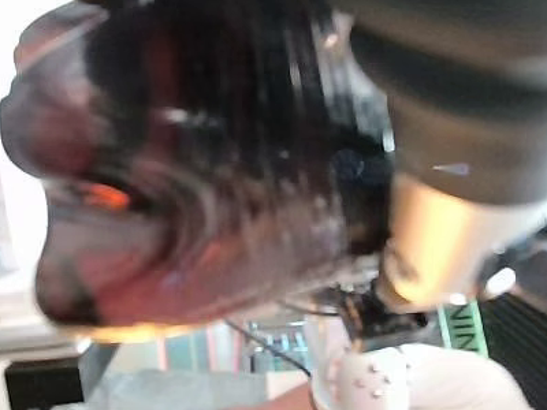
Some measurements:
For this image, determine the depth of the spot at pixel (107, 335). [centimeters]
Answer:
9.0
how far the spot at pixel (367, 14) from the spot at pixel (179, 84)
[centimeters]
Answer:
4.5
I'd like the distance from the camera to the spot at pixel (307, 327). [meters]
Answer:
0.322
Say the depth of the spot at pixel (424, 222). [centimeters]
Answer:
8.6
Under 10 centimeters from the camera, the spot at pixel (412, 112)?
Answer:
Yes.
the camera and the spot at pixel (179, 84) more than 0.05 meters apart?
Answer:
Yes.
